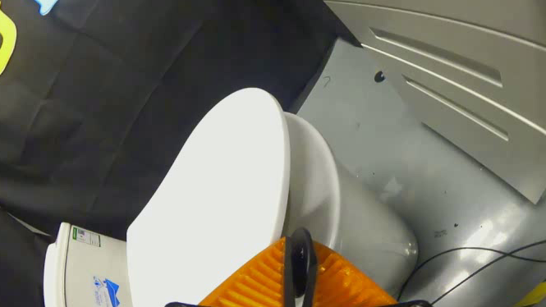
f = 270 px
front-most of point (291, 17), point (381, 136) ... Point (381, 136)
point (372, 153) vs point (202, 54) closest ... Point (372, 153)
real distance point (372, 153) to point (363, 30) ... 41.6 cm
point (447, 237) distance from viewpoint ... 44.2 cm
estimated 3D distance, point (202, 54) to point (447, 237) ... 97.8 cm
depth reading for point (248, 80) ... 101.8 cm
depth of point (363, 30) ... 35.4 cm
